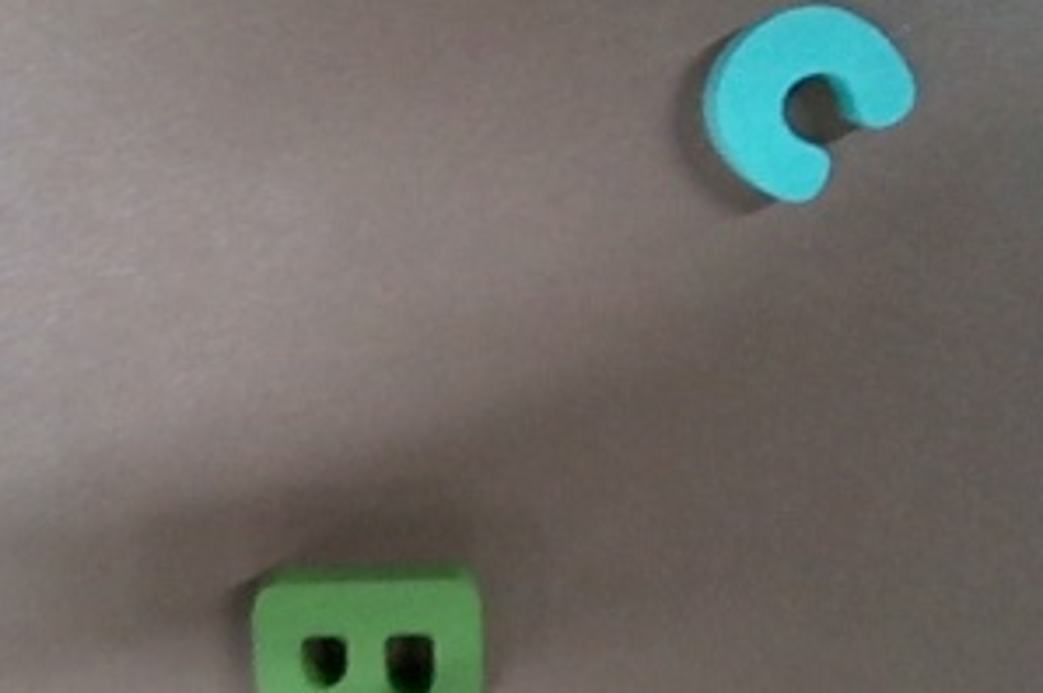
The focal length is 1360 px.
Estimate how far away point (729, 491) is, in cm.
18.8
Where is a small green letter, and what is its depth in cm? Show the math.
Location: (362, 649)
Edge pixels: (253, 659), (481, 659)
Span in the image = 481 - 253 = 228 px
Real span ≈ 3.1 cm
Depth = focal length × real span / span in the image = 1360 × 3.1 / 228 = 18.5 cm
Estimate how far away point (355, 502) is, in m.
0.190
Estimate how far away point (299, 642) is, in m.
0.185
